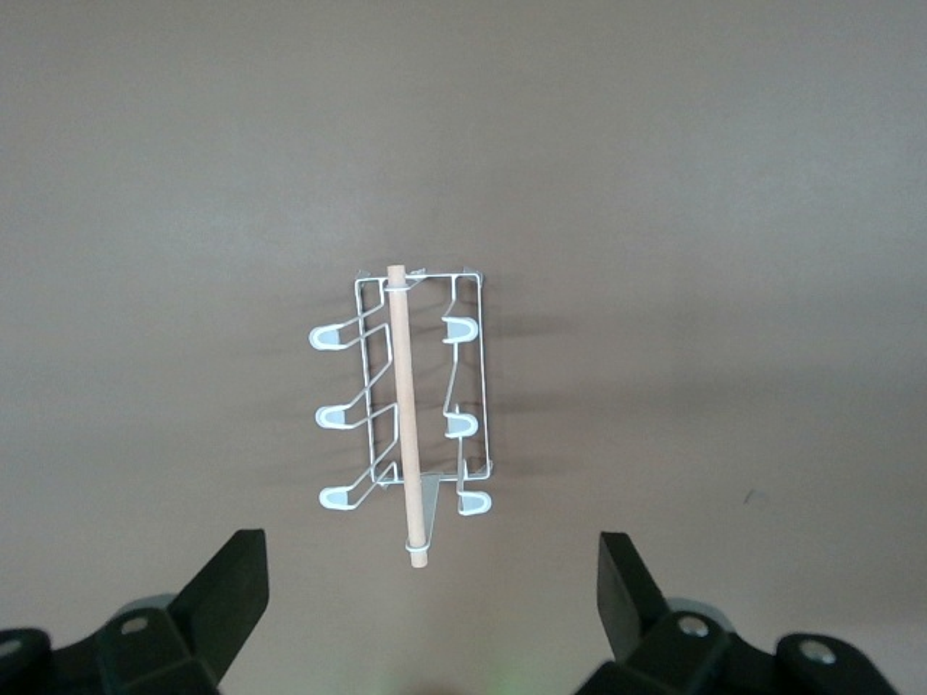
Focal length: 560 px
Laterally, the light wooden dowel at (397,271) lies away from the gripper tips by 4.3 centimetres left.
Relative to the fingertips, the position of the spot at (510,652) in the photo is lower.
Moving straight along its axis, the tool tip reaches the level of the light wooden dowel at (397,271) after 27.0 centimetres.
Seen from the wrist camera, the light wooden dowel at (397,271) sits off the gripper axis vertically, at 10.1 centimetres up.
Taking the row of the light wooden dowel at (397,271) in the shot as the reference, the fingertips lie below it.
